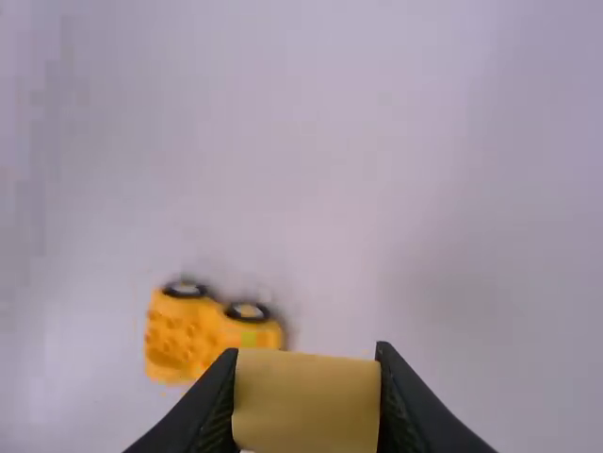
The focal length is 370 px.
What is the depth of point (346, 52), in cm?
20.8
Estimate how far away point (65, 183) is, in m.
0.308
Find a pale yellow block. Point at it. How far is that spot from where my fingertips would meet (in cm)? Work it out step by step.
Where the fingertips would meet: pixel (305, 366), depth ≈ 9.5 cm
Pale yellow block: pixel (300, 403), depth ≈ 8.0 cm
Forward = object depth - fingertip depth = 8.0 - 9.5 = -1.5 cm
Right of the fingertips ≈ -0.1 cm
Down from the fingertips ≈ 0.2 cm
Straight-line distance = √(forward² + right² + down²) = √((-1.5)² + (-0.1)² + 0.2²) = 1.5 cm
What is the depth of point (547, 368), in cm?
17.2
